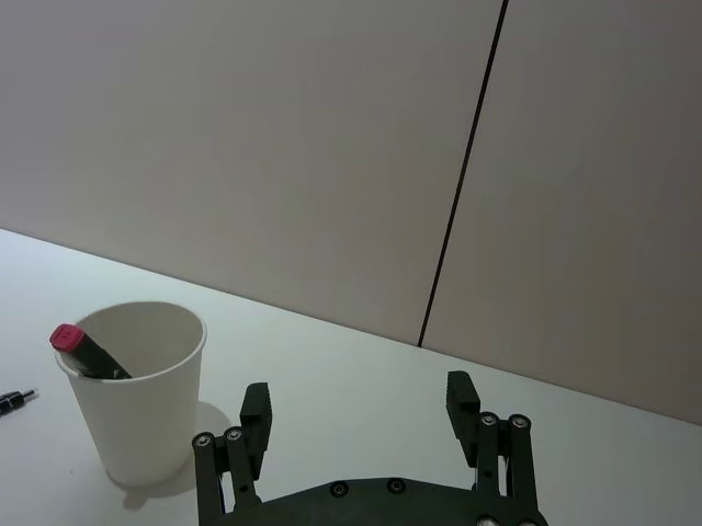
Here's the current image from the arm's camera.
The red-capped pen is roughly 23 millimeters across.
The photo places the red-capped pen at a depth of 280 millimeters.
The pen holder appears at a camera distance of 316 millimeters.
